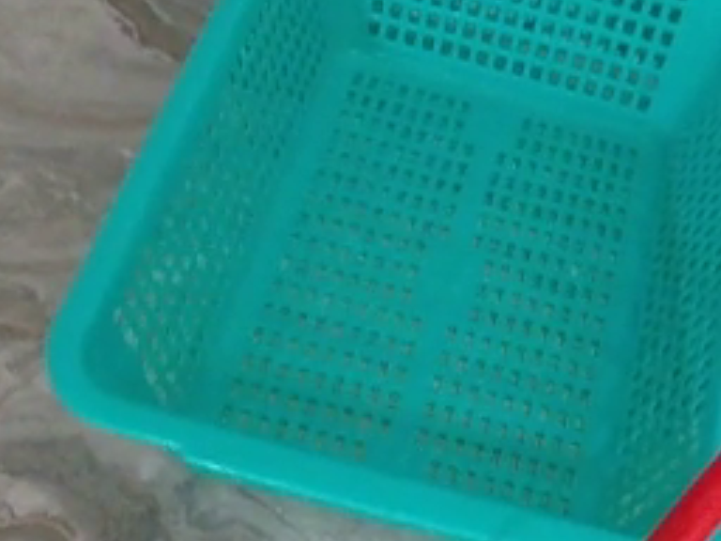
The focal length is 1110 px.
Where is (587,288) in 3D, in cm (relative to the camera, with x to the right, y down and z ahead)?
(11.9, 1.0, 57.3)

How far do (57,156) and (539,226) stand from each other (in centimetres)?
25.5

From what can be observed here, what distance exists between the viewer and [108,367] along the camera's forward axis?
1.423 feet

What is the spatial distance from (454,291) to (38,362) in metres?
0.204

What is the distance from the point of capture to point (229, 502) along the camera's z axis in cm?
49.4

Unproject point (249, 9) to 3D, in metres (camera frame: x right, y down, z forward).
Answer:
(-0.049, -0.116, 0.529)

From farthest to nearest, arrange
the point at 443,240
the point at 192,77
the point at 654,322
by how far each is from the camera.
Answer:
the point at 443,240
the point at 654,322
the point at 192,77

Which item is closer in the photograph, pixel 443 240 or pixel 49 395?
pixel 49 395

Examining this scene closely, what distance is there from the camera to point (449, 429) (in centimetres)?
51.9

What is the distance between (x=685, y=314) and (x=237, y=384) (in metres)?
0.211

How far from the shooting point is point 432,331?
55.1cm

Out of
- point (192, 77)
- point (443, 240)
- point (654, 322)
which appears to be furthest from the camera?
point (443, 240)

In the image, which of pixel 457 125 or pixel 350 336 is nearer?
pixel 350 336

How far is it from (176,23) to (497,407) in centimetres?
30.1

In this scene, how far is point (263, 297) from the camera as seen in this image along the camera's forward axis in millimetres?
556

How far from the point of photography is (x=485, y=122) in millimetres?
637

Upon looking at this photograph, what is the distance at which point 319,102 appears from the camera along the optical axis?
0.632 meters

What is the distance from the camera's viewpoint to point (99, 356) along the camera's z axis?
1.400 ft

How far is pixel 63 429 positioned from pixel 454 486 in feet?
0.590

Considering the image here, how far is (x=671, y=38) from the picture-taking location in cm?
60.4

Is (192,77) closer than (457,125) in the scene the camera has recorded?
Yes

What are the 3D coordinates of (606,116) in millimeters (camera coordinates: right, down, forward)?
(142, -87, 640)

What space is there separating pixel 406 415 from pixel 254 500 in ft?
0.268
